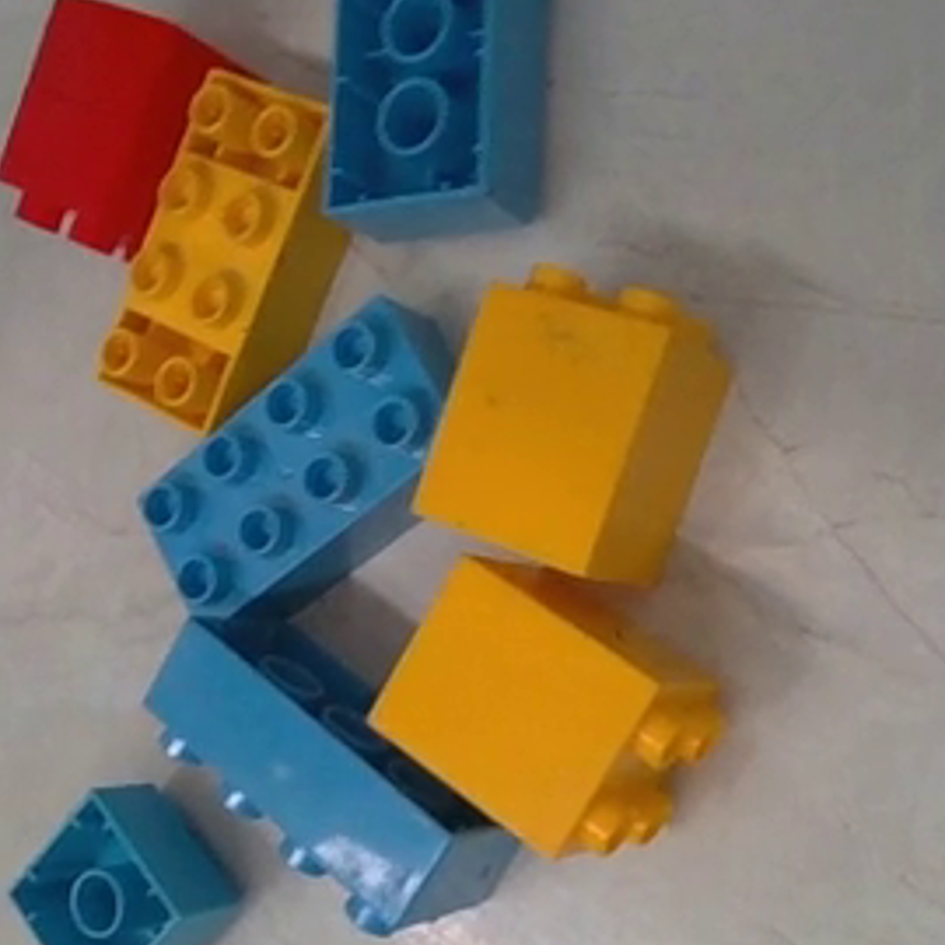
<question>Up or down in the image: which way must the yellow brick at pixel (568, 453) move to reach the red lego at pixel (117, 75)?</question>
<answer>Up</answer>
<question>Along the horizontal axis of the image, is the yellow brick at pixel (568, 453) left or right of the red lego at pixel (117, 75)?</question>
<answer>Right</answer>
<question>Is the yellow brick at pixel (568, 453) too wide relative to a 60 mm gripper opening? Return a boolean.</question>
<answer>False</answer>
